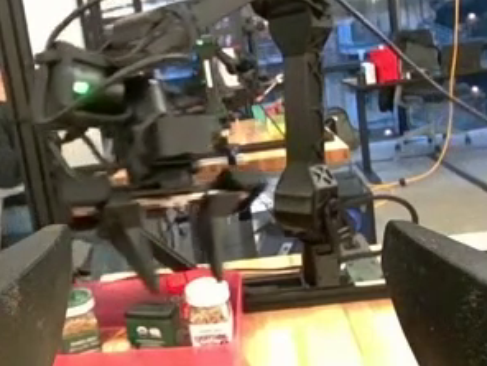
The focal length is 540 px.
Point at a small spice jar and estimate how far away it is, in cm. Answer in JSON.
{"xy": [213, 307], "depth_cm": 54.7}
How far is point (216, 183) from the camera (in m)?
0.496
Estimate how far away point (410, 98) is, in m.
4.517
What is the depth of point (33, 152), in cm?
70.5
